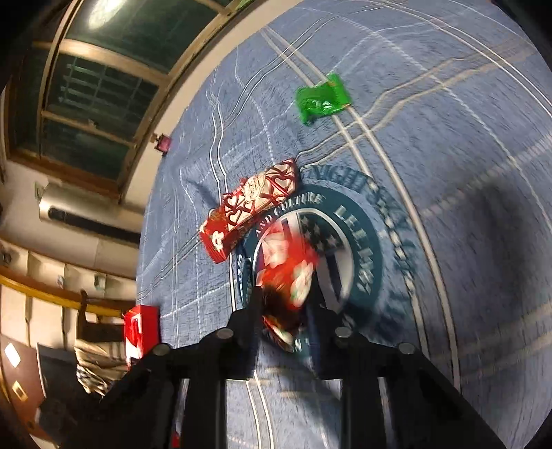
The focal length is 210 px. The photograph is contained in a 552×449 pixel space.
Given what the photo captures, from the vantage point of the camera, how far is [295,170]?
0.522 feet

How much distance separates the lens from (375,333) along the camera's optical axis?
0.095m

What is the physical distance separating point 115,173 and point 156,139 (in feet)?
5.339

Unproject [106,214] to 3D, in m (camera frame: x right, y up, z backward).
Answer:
(-1.648, 0.213, -1.492)

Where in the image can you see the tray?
[139, 331]

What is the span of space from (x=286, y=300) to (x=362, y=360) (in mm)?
49

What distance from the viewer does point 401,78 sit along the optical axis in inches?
4.15

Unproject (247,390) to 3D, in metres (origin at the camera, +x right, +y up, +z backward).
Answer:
(-0.028, -0.127, -0.141)

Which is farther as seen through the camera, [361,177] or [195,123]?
[195,123]

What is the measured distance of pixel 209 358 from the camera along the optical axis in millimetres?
60

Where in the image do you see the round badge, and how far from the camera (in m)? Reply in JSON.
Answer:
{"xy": [362, 241], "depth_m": 0.114}

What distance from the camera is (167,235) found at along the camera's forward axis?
35.4 centimetres

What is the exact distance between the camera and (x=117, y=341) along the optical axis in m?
0.644

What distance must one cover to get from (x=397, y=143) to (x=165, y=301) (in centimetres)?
36.4

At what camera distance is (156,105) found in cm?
113.6

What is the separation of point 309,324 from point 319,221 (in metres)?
0.073

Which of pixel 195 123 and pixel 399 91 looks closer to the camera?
pixel 399 91

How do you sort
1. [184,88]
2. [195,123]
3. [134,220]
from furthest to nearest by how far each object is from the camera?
[134,220], [184,88], [195,123]

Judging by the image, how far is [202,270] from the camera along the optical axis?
0.746 ft
